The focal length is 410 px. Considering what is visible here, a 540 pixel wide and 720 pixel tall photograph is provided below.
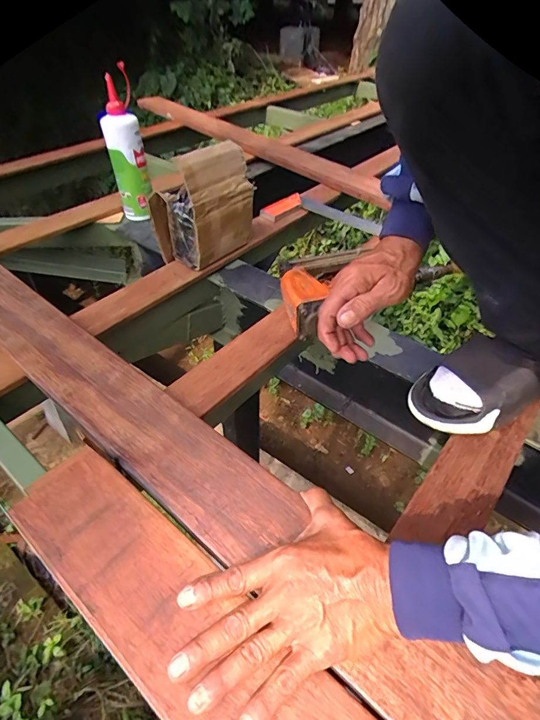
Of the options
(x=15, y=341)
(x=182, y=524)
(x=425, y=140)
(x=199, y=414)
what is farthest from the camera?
(x=15, y=341)

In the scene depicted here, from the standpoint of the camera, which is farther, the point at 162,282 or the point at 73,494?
the point at 162,282

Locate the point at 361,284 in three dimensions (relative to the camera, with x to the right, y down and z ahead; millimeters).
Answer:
(86, -71, 381)

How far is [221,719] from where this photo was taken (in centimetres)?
25.9

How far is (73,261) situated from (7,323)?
1.312 feet

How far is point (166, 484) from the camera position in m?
0.376

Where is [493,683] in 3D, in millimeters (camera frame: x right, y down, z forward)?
(151, 218, 274)

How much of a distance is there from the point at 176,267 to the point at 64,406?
313mm

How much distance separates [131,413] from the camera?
43.6 centimetres

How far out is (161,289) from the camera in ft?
2.093

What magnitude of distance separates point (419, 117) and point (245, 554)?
13.45 inches

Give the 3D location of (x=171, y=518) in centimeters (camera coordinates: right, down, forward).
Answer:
(-8.7, 13.9, 35.8)

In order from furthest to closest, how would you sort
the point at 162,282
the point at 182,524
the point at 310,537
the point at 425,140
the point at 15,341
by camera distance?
the point at 162,282, the point at 15,341, the point at 182,524, the point at 310,537, the point at 425,140

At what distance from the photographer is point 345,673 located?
279 mm

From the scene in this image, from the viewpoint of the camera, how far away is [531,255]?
33.2 cm

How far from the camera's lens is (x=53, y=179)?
41.95 inches

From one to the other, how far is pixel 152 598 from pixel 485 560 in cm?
23.7

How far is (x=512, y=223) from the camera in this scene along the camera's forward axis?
30.8 cm

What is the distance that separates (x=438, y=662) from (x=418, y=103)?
0.371m

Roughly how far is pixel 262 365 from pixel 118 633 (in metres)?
0.315

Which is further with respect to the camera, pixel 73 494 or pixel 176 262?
pixel 176 262

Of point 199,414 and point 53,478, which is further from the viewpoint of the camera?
point 199,414

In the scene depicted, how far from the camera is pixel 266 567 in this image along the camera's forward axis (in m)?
0.301
